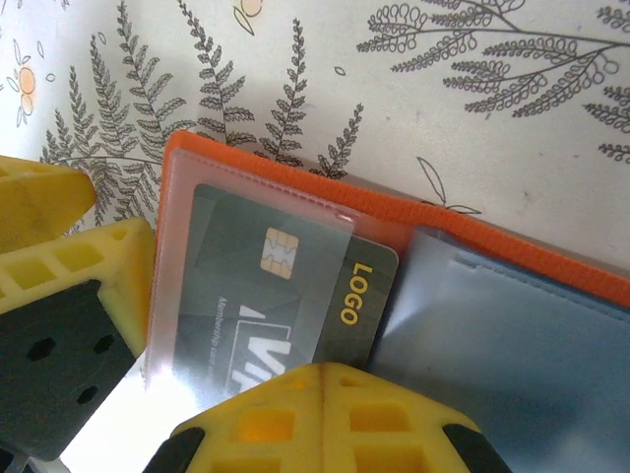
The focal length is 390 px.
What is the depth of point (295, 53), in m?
0.10
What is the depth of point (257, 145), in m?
0.11
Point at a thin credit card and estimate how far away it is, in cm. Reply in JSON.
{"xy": [270, 305], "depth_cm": 9.3}
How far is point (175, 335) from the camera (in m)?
0.11
